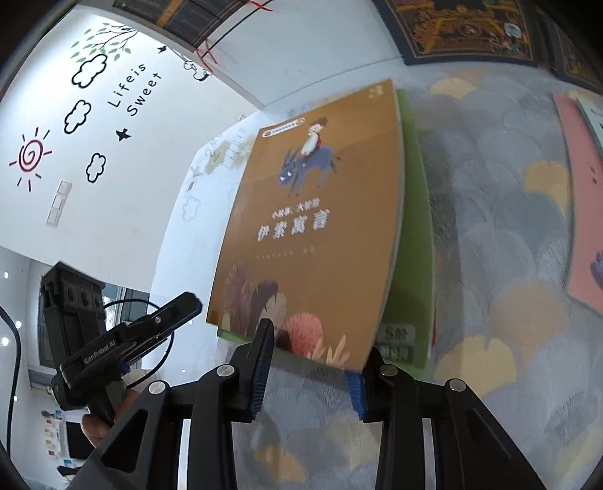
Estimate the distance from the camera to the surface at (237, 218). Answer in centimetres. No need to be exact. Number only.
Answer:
20
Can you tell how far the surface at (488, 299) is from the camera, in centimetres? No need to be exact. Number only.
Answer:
11
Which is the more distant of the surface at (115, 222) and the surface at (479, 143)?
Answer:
surface at (115, 222)
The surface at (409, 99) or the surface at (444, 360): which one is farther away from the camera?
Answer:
surface at (409, 99)
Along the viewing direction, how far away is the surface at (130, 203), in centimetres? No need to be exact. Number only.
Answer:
103
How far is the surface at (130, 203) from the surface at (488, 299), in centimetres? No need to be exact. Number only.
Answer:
150
